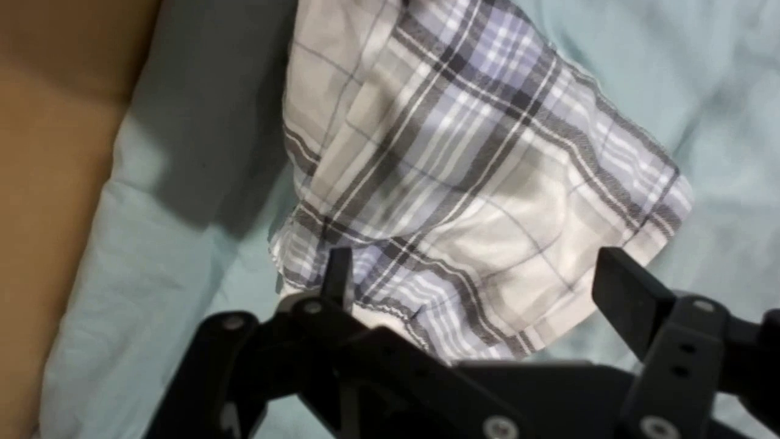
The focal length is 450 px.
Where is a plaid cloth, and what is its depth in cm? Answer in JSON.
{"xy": [478, 171], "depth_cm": 24.3}
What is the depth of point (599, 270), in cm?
15.6
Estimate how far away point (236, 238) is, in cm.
33.1
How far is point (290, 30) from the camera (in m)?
0.268
